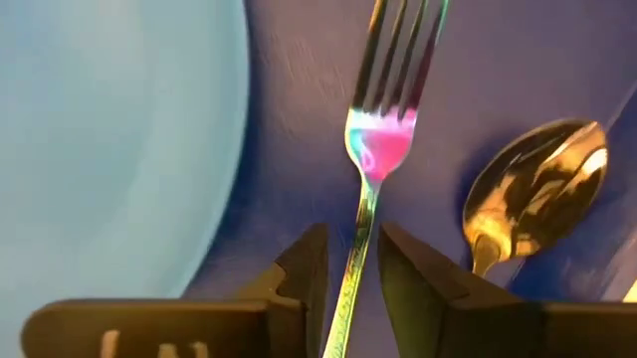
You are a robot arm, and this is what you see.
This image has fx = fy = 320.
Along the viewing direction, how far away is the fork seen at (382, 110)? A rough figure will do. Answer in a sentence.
From the lens, the fork seen at (382, 110) is about 12 cm away.
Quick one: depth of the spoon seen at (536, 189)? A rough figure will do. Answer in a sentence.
From the look of it, the spoon seen at (536, 189) is 11 cm from the camera.
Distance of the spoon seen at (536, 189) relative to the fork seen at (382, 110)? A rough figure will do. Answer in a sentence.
The segment joining the fork seen at (382, 110) and the spoon seen at (536, 189) has a length of 6 cm.
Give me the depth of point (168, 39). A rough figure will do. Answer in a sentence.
The range from the camera to point (168, 39) is 11 cm.
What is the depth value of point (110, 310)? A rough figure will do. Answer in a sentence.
Looking through the camera, point (110, 310) is about 4 cm away.
